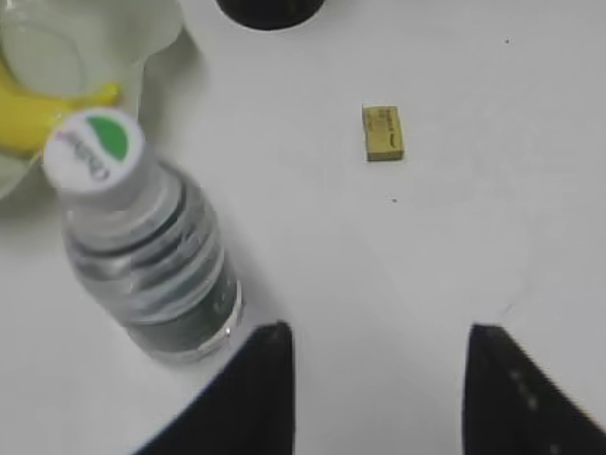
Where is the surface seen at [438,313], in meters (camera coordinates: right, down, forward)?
(0.073, 0.046, 0.382)

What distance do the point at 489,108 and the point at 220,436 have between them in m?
0.383

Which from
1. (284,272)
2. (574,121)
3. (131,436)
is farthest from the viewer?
(574,121)

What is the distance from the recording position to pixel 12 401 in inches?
14.68

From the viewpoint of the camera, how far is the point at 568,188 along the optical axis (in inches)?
16.14

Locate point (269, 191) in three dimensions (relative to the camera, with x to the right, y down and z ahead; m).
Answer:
(-0.019, -0.021, 0.415)

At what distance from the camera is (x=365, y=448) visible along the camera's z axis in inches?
14.06

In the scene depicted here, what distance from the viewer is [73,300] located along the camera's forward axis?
15.47 inches

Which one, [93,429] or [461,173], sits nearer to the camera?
[93,429]

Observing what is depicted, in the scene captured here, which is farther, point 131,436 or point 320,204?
point 320,204

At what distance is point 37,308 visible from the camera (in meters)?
0.392

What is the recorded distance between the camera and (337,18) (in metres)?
0.467

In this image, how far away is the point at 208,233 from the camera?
284 mm

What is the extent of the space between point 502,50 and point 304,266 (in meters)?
0.196

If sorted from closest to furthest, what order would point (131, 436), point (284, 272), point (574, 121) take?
point (131, 436) → point (284, 272) → point (574, 121)

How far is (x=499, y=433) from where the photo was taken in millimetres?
95

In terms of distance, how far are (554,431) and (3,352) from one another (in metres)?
0.351

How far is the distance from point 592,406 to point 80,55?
1.180 ft

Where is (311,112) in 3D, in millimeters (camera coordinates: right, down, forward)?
(5, -71, 437)

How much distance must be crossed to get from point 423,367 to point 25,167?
0.223 meters

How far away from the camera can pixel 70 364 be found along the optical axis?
14.92 inches

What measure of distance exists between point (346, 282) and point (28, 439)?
172mm

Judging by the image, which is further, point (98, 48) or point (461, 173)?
point (98, 48)
